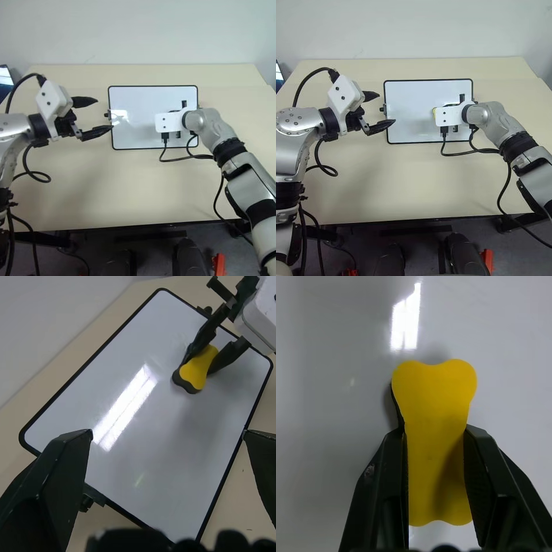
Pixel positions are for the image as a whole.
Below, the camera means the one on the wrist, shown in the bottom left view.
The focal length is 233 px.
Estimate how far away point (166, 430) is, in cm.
25.7
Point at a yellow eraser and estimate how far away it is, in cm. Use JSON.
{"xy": [197, 372], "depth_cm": 26.8}
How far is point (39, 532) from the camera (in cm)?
6.3
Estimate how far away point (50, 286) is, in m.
0.429
